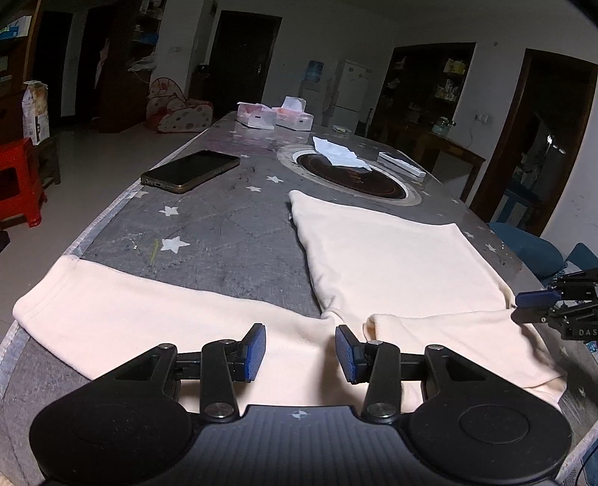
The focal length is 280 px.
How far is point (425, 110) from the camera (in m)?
3.129
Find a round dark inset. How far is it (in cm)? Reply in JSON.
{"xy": [350, 179], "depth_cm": 52.3}
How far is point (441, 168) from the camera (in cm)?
275.6
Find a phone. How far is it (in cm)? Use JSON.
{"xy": [190, 170], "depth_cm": 35.1}
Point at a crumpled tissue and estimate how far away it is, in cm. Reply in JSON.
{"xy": [339, 151], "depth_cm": 66.5}
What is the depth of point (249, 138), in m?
0.605
